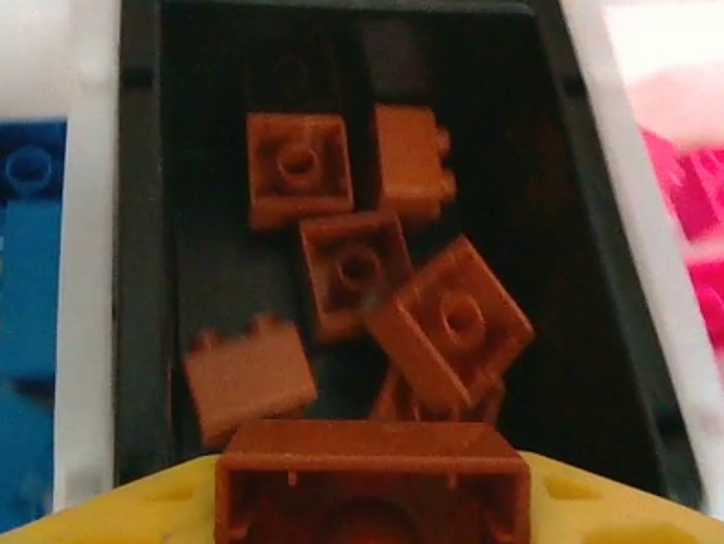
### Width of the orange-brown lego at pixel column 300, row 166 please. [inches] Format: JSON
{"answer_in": 1.2}

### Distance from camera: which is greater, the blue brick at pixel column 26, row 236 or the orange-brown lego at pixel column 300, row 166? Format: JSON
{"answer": "orange-brown lego"}

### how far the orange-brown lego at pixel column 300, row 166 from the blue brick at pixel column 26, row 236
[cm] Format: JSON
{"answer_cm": 8.2}

